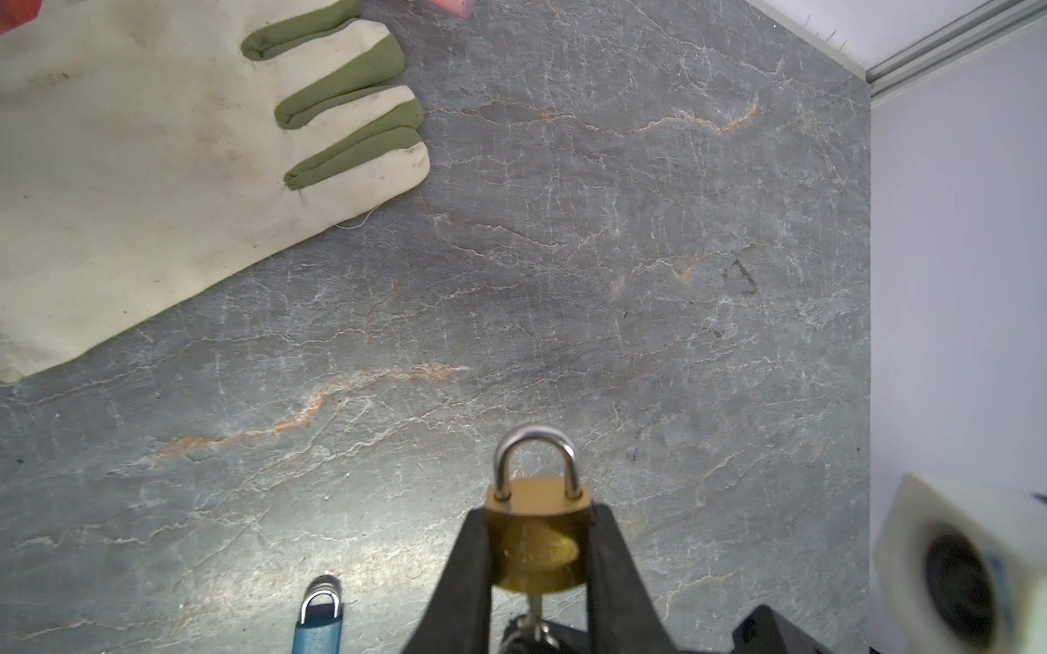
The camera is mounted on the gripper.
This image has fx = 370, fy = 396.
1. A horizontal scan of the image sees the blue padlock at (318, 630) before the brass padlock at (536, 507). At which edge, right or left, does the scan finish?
Right.
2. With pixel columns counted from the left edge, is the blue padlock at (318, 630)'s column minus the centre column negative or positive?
Negative.
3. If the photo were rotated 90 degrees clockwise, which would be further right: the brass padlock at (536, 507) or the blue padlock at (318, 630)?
The brass padlock.
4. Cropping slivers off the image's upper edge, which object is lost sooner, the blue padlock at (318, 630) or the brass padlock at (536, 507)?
The brass padlock.
